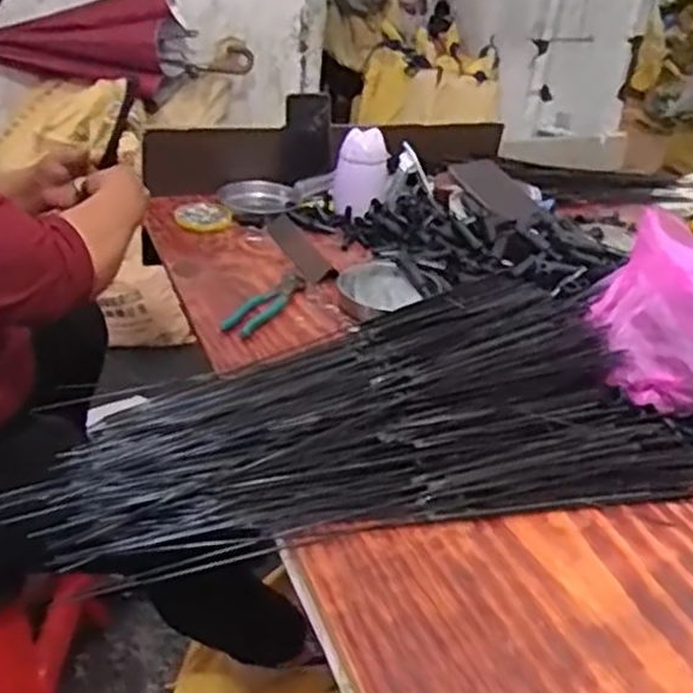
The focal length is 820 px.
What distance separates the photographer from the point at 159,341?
2290 mm

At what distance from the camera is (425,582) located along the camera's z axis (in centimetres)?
64.3

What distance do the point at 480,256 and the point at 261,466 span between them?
491 millimetres

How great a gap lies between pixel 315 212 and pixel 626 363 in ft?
1.84

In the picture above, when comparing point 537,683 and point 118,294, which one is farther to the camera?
point 118,294

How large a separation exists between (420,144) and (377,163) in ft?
0.56

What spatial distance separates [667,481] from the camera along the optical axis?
2.529 ft

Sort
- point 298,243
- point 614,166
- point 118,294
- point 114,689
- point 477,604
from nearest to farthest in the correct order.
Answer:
point 477,604 → point 298,243 → point 114,689 → point 614,166 → point 118,294

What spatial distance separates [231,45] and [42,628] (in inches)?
69.16

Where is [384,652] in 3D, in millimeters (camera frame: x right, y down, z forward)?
(27, 218, 581)

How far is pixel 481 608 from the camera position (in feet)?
2.06

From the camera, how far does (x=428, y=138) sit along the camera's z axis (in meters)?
1.38

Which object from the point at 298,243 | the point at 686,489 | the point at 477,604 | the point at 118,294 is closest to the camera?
the point at 477,604

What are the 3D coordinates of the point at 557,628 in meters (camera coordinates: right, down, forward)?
(0.159, 0.212, 0.615)

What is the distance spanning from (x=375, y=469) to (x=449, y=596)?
134 mm

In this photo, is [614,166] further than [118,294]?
No

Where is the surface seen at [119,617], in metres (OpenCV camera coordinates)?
(-0.410, 0.490, 1.467)

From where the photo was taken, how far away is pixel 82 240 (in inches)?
30.81

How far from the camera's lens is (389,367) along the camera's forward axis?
81.9cm

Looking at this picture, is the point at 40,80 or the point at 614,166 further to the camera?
the point at 40,80

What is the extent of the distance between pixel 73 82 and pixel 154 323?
655mm

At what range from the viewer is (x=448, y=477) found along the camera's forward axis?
2.395 ft

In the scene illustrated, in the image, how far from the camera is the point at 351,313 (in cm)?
101.8
